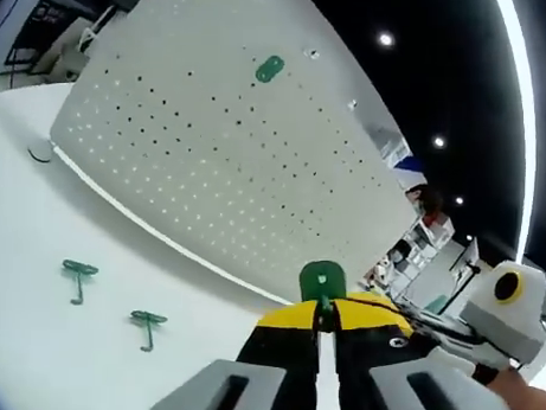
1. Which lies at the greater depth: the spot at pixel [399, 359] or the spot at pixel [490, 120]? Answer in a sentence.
Looking at the spot at pixel [399, 359] and the spot at pixel [490, 120], the one further back is the spot at pixel [490, 120].
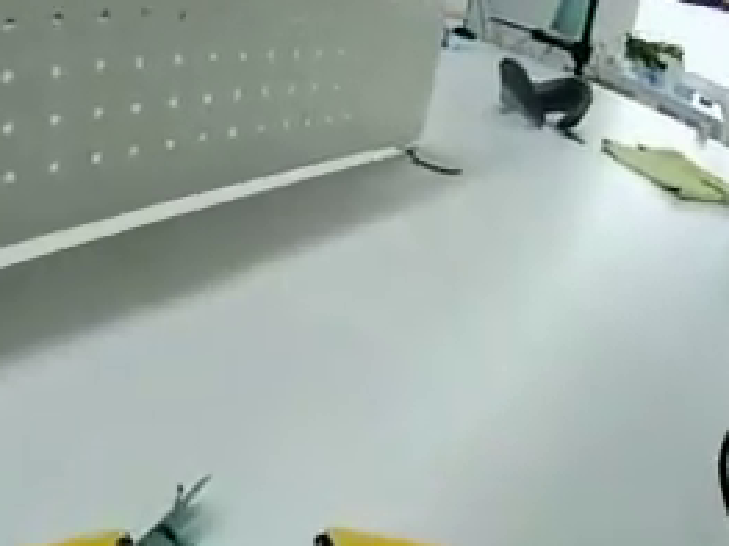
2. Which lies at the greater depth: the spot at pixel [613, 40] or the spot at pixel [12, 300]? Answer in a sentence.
Looking at the spot at pixel [613, 40] and the spot at pixel [12, 300], the one further back is the spot at pixel [613, 40].
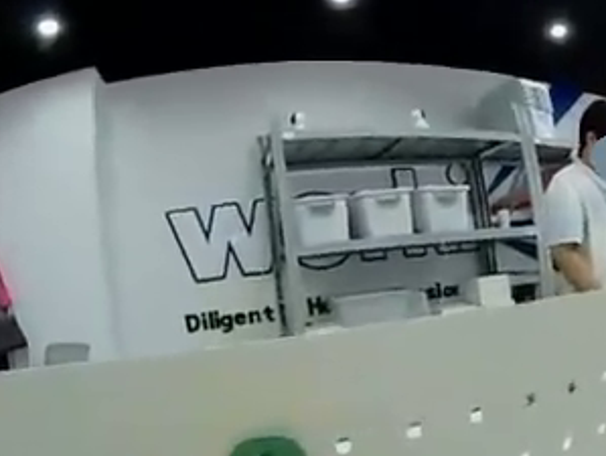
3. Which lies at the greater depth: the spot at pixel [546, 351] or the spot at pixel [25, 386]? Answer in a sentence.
Looking at the spot at pixel [546, 351] and the spot at pixel [25, 386], the one further back is the spot at pixel [546, 351].
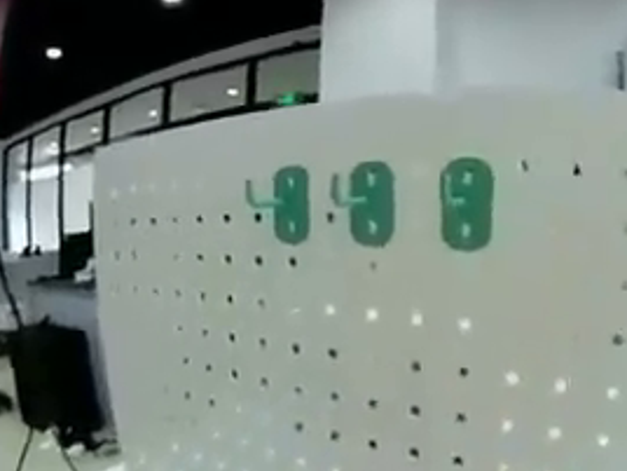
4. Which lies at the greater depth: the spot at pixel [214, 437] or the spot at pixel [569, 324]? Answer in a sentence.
Looking at the spot at pixel [214, 437] and the spot at pixel [569, 324], the one further back is the spot at pixel [214, 437].
